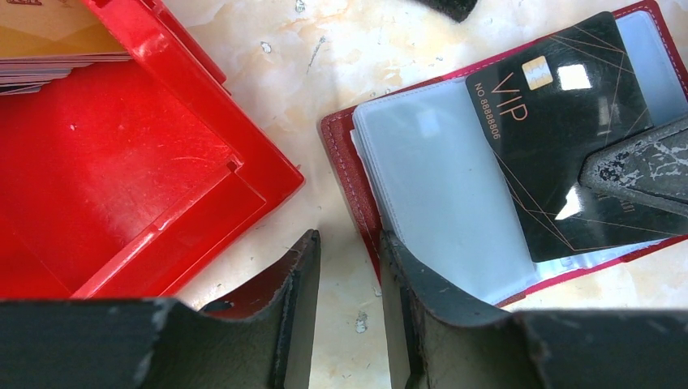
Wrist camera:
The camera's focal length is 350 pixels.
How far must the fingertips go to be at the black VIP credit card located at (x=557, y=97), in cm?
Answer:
10.0
